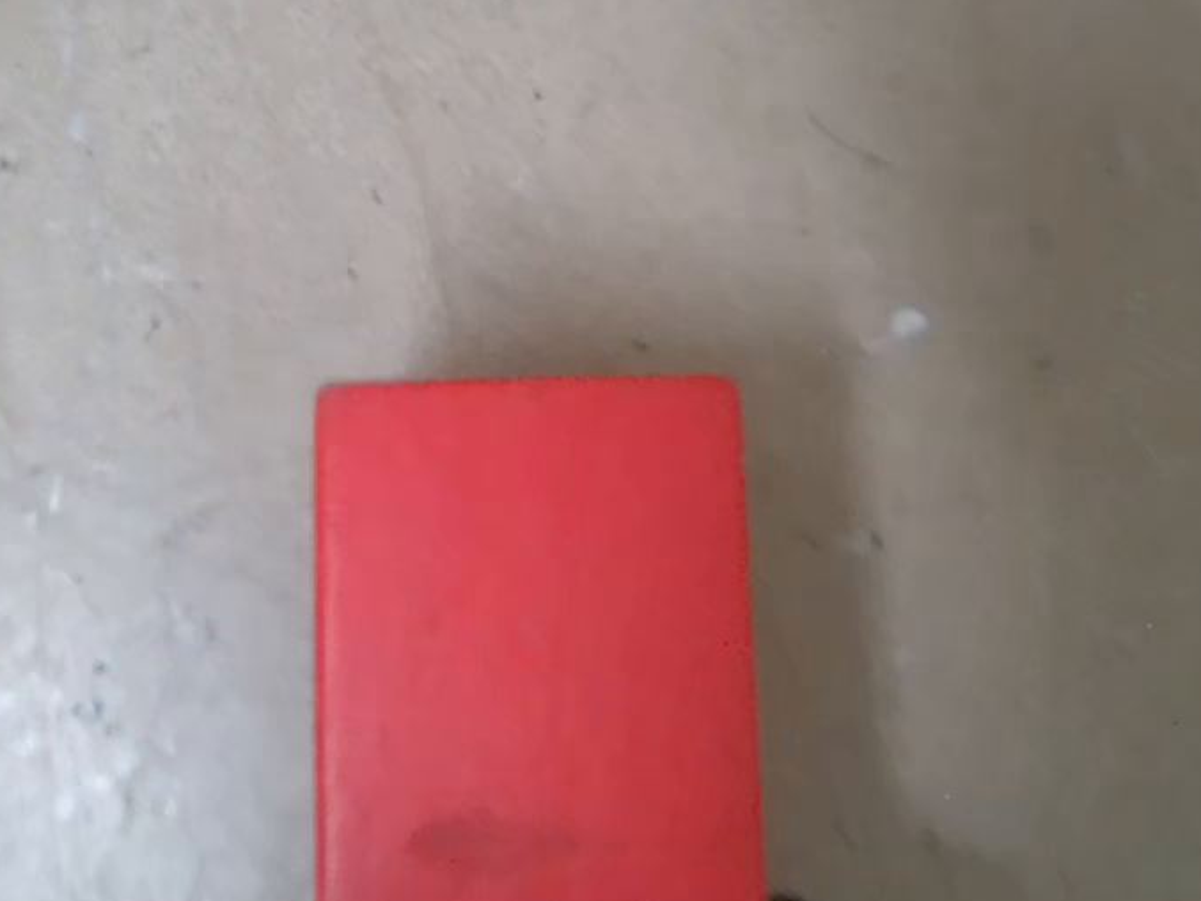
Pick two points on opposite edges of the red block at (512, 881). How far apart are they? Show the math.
Actual size: about 2.9 cm
Edge pixels: (320, 884), (763, 879)
Size in pixels = sqrt((763 - 320)^2 + (884 - 879)^2) = 443 px
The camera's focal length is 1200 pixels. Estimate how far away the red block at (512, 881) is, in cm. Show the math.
Depth = focal length * actual size / size in pixels = 1200 * 2.9 / 443 = 7.9 cm
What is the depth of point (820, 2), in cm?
12.1
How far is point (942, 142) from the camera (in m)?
0.119
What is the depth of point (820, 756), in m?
0.112
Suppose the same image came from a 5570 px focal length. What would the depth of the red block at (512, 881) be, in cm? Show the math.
Depth = focal length * actual size / size in pixels = 5570 * 2.9 / 443 = 36.5 cm
